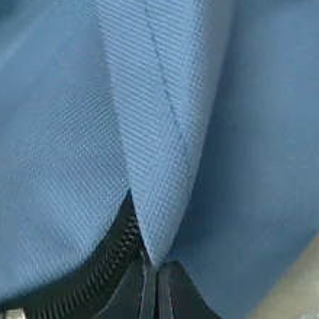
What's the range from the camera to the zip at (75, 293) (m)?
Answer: 0.16
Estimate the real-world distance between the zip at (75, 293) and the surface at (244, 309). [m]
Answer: 0.06
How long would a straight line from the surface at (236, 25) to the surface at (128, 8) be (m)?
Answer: 0.03
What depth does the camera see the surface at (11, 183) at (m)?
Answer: 0.18
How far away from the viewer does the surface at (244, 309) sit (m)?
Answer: 0.19
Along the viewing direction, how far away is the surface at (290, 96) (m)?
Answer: 0.18
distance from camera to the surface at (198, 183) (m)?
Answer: 0.17
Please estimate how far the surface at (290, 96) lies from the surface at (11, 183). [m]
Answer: 0.08
